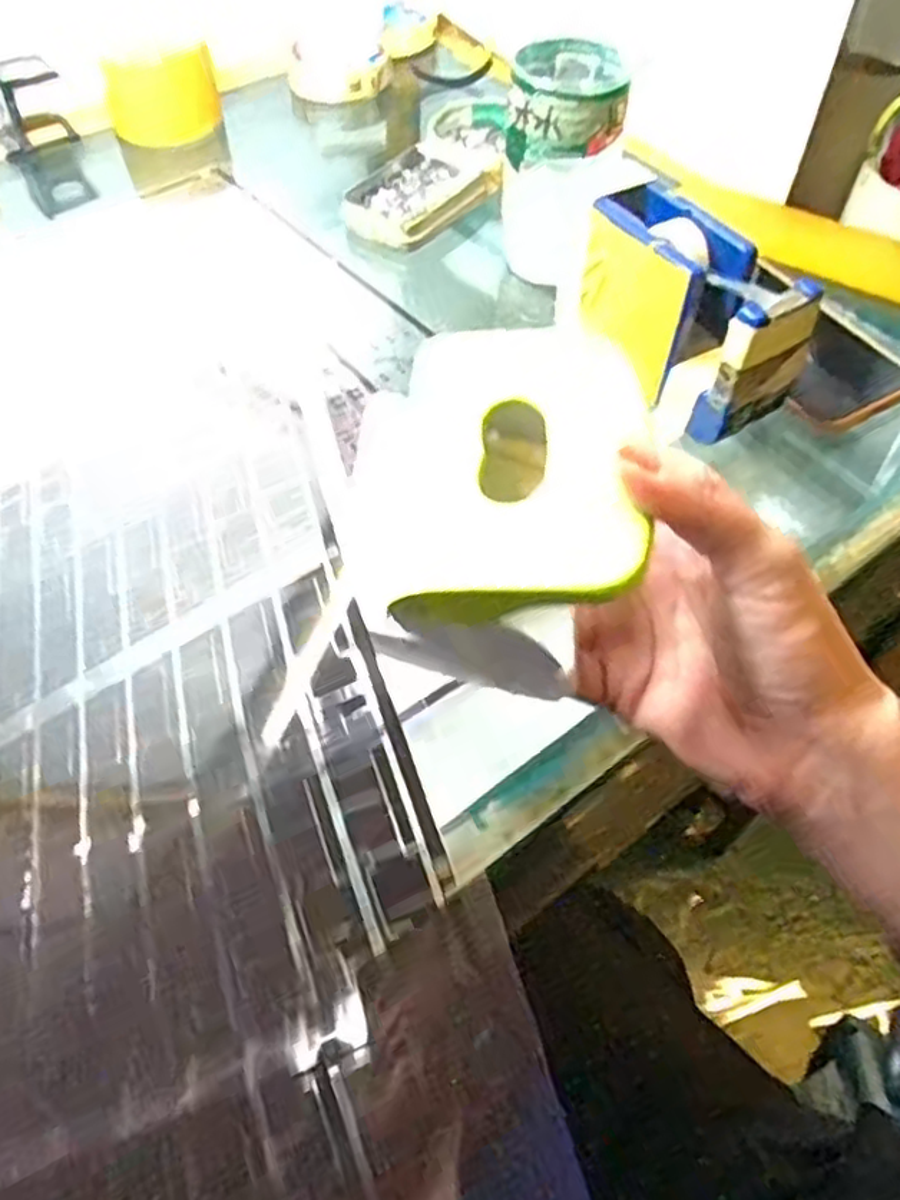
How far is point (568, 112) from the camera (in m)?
0.45
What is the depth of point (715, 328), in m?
0.40
